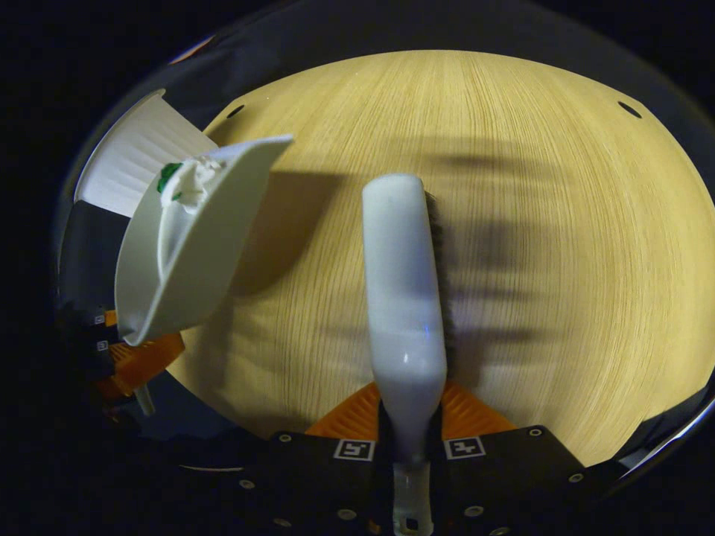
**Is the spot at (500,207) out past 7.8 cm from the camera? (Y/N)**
Y.

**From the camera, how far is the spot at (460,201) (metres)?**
0.131 m.

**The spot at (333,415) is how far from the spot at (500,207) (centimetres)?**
15.6 cm.

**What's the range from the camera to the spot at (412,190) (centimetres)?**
11.6 cm.

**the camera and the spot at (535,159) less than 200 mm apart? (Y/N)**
Y.

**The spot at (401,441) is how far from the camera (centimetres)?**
8.2 cm.

